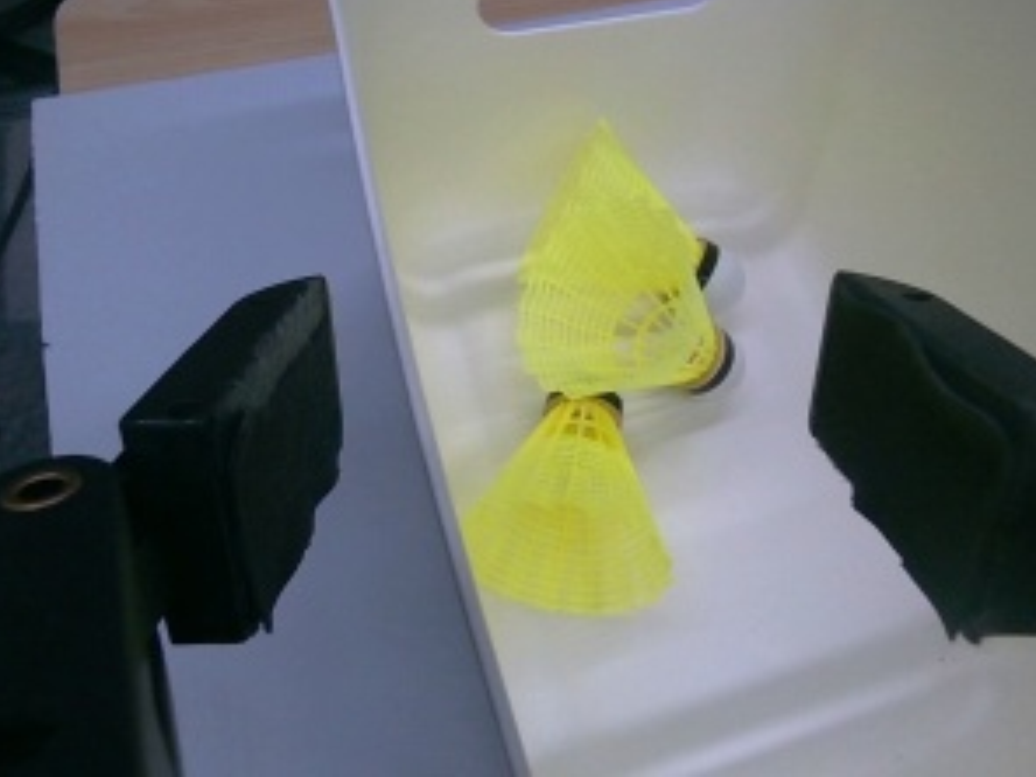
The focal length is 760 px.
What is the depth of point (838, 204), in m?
0.289
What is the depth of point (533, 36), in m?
0.245
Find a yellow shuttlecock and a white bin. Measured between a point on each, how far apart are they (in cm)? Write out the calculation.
Yellow shuttlecock: at (568, 554), depth ≈ 24.0 cm
White bin: at (908, 117), depth ≈ 24.6 cm
Offset in the image plane ≈ 17.9 cm
Depth offset = 24.6 − 24.0 = 0.6 cm
Distance = √(offset in the image plane² + depth offset²) = √(17.9² + 0.6²) = 17.9 cm
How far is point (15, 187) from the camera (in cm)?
107.8
